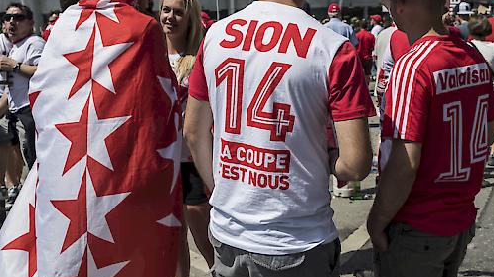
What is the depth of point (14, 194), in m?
5.799
